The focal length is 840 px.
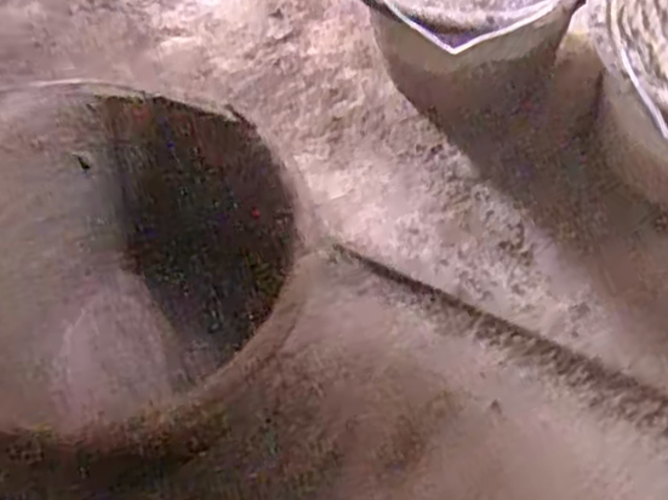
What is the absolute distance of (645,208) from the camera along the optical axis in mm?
654

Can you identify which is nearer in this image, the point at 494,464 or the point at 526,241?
the point at 494,464

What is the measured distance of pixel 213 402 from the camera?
2.049 feet

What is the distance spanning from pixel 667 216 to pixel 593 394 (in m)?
0.160

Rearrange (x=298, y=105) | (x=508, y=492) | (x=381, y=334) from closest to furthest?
(x=508, y=492) → (x=381, y=334) → (x=298, y=105)

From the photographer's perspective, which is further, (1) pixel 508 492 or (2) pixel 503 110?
(2) pixel 503 110

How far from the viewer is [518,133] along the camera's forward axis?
0.691 meters

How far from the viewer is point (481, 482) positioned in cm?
59.0

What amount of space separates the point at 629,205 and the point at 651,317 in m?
0.094

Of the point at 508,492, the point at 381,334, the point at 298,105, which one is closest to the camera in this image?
the point at 508,492

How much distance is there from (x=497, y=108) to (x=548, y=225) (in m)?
0.115

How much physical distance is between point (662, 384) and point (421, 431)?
17.9 cm

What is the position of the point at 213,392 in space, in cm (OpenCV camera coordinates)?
(-8.5, 10.2, 63.2)

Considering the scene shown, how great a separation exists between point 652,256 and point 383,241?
213 millimetres

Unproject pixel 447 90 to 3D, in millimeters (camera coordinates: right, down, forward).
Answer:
(99, -138, 715)

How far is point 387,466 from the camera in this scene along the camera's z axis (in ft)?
1.973

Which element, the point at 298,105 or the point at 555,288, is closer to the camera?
the point at 555,288

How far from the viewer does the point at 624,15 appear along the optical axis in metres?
0.592

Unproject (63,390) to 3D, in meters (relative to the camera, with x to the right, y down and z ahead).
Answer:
(-0.199, 0.103, 0.662)

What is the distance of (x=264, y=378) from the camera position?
0.629 meters

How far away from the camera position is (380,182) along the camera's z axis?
0.696 metres

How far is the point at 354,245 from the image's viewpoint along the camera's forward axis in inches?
26.42

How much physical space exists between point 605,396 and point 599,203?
15.5cm
